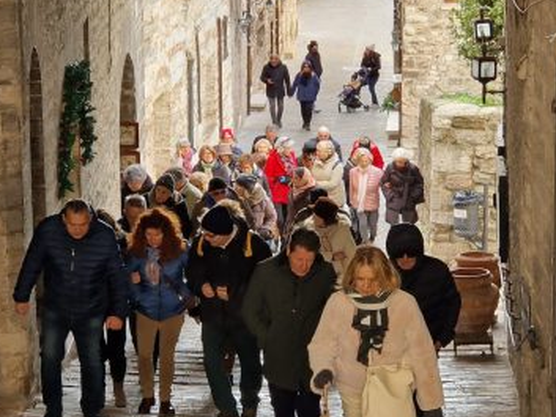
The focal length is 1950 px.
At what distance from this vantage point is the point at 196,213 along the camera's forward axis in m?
14.9

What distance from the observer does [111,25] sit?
1867 centimetres

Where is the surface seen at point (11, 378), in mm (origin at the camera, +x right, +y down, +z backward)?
(-1803, 1152, -13240)

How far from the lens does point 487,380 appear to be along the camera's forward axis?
1374 centimetres

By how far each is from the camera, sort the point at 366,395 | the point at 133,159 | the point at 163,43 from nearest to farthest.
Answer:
the point at 366,395, the point at 133,159, the point at 163,43

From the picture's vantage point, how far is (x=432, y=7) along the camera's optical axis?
27883 millimetres

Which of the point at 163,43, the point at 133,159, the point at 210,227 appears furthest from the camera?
the point at 163,43

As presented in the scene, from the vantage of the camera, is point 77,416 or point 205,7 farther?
point 205,7

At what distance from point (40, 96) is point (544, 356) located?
4990 mm

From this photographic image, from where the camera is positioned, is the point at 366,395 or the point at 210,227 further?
the point at 210,227

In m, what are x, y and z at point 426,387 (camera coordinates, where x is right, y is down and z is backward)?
(0.69, 0.83, -9.05)

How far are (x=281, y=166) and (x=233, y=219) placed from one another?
30.2 feet

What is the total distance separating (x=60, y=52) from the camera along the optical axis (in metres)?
15.3

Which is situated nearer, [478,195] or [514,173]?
[514,173]

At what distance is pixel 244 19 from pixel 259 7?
11.3 feet

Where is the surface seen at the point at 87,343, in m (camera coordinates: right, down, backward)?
(-1.12, 0.80, -11.48)

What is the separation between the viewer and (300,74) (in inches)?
1344

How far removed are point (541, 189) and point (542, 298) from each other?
23.9 inches

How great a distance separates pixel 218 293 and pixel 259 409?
149 cm

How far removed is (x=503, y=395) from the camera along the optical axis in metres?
13.2

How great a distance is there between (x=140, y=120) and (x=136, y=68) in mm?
891

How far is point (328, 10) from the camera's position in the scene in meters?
54.0

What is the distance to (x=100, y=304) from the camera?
37.5 feet
